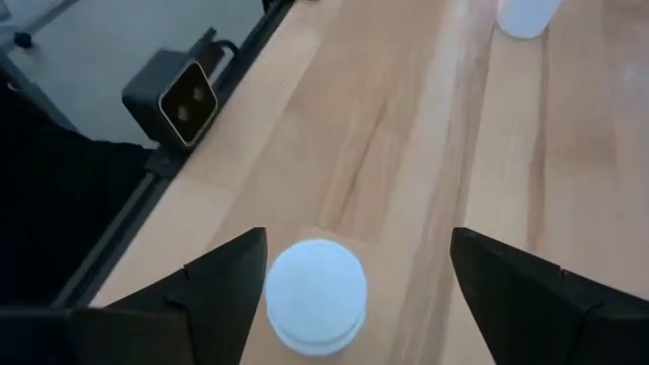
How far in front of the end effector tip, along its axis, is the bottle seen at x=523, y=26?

about 8.2 inches

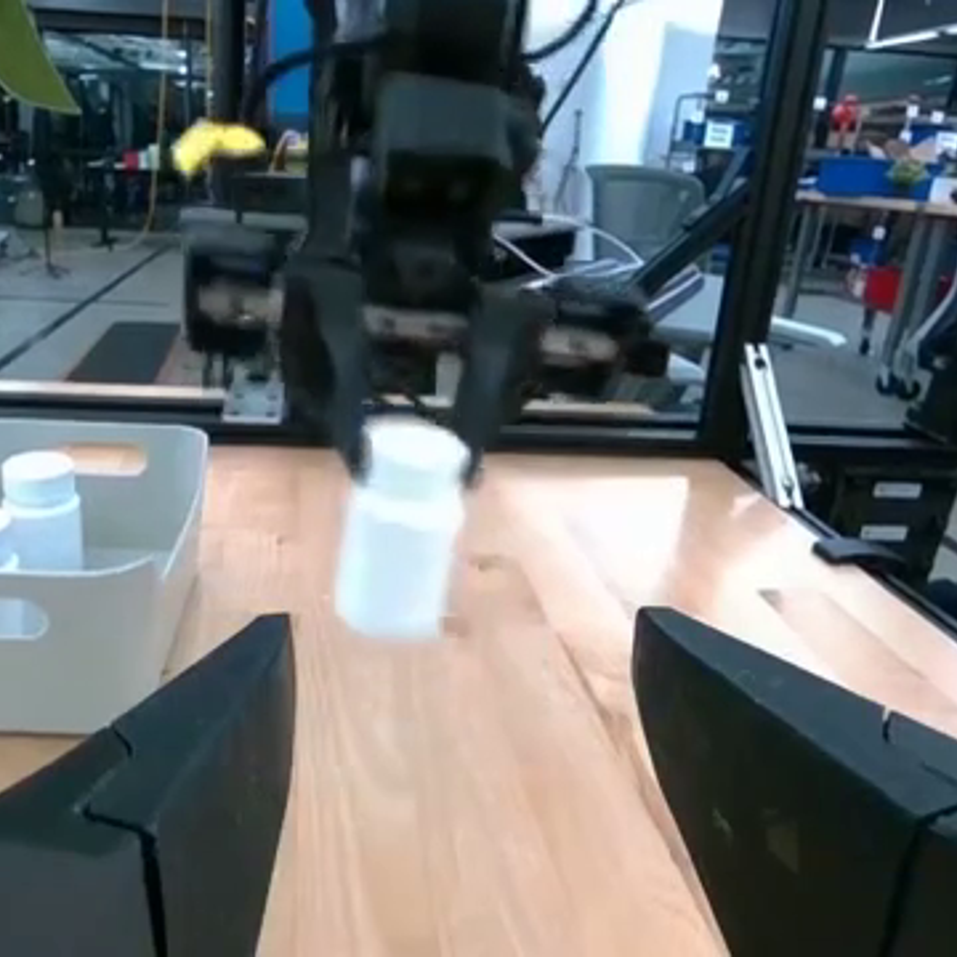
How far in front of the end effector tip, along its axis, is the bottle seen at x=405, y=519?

about 6.3 inches

